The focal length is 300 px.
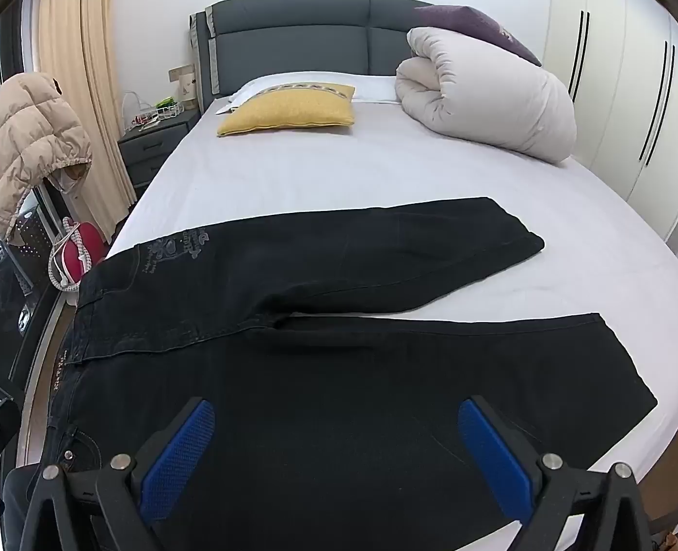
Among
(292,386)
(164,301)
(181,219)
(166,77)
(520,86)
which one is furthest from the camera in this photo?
(166,77)

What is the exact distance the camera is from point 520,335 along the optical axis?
0.298 meters

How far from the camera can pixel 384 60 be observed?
1.527 metres

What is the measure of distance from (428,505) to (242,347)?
0.210 metres

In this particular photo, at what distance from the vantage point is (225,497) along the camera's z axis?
166mm

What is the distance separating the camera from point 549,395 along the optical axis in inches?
9.60

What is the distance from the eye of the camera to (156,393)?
214mm

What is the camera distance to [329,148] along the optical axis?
73.5 centimetres

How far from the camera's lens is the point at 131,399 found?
20.4cm

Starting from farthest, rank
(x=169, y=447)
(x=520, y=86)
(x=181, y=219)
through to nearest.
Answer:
(x=520, y=86), (x=181, y=219), (x=169, y=447)

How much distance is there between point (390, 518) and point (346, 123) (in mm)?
951

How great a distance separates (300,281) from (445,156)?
623 mm

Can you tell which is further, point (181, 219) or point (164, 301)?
point (181, 219)

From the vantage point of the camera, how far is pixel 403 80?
1192 millimetres

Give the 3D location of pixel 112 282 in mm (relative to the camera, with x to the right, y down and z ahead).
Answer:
(-272, 0, 285)

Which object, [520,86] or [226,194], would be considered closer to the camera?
[226,194]

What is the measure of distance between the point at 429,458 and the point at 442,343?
0.383ft

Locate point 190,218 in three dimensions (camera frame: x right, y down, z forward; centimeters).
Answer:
(-26.6, -10.9, 48.6)

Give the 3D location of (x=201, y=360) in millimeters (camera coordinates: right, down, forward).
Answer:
(-125, 74, 241)

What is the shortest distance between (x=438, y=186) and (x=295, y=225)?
13.80 inches

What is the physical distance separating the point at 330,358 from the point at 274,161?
563 mm

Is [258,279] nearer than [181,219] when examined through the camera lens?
Yes

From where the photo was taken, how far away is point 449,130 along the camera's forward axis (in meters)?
0.865
